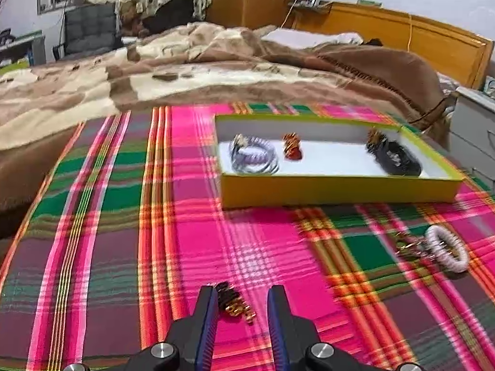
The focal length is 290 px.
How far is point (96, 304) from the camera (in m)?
0.17
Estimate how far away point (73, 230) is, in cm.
21.7
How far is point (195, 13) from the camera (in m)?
2.13
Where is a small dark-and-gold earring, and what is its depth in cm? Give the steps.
Location: (232, 303)
Opposite edges: (214, 286), (251, 321)
Apparent size = sqrt((251 - 214)^2 + (321 - 286)^2) = 51 px
Physical size ≈ 3.1 cm
Distance = focal length * physical size / apparent size = 290 * 3.1 / 51 = 17.6 cm
